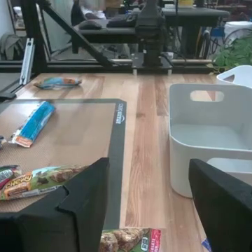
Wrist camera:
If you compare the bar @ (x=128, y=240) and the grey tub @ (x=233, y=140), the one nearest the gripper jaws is the bar.
